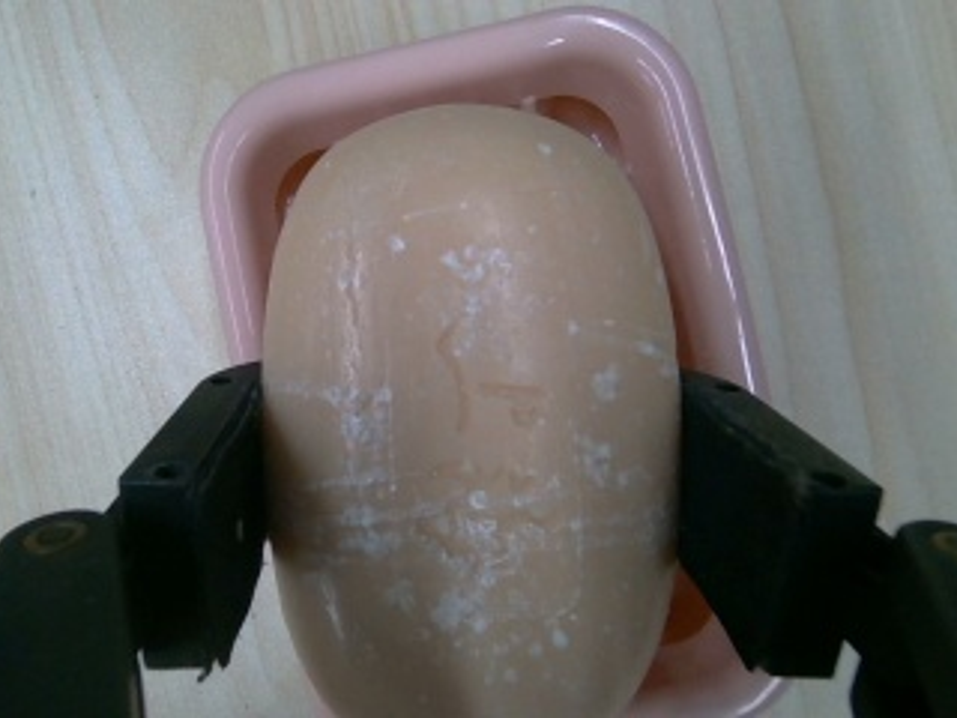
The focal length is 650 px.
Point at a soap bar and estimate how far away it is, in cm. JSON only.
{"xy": [474, 366], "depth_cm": 7.1}
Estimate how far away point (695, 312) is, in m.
0.108
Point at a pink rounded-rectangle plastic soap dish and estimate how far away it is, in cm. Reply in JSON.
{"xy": [584, 61], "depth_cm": 10.7}
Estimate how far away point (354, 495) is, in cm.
7.3
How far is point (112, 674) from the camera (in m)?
0.049
